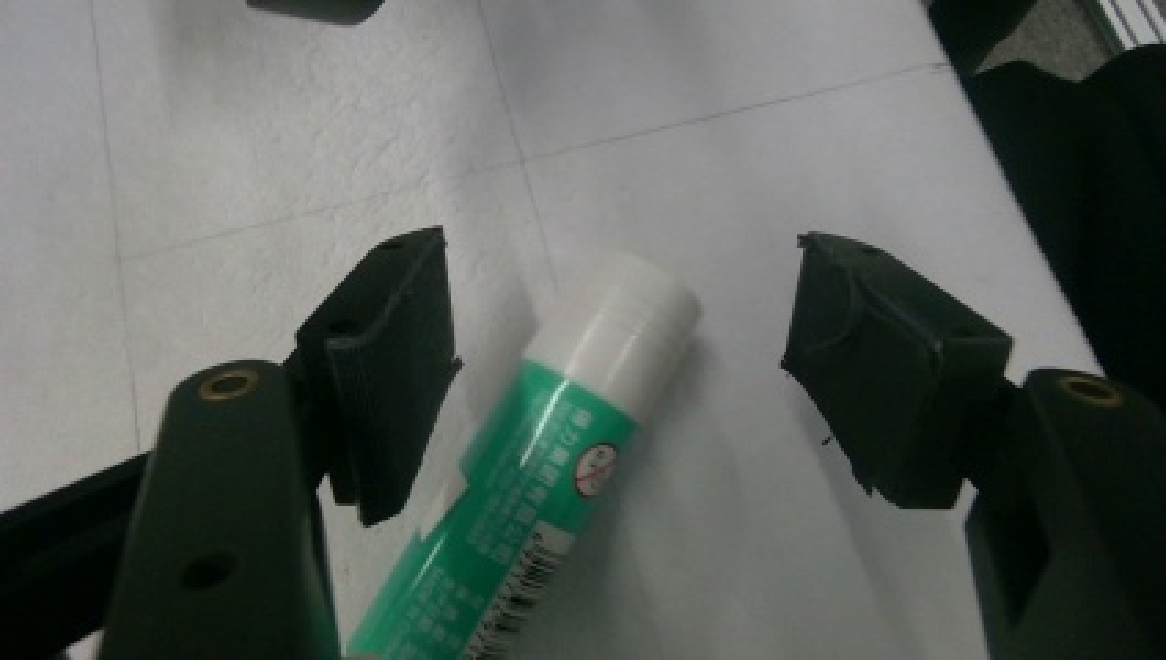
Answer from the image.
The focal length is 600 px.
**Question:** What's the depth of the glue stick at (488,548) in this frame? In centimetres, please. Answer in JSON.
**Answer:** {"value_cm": 9.5}

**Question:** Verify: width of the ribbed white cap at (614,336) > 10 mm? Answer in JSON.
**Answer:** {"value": true}

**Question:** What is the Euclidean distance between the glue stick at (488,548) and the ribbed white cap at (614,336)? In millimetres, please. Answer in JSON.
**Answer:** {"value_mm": 40}

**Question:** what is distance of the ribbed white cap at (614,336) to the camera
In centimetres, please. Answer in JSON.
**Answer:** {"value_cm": 10.4}

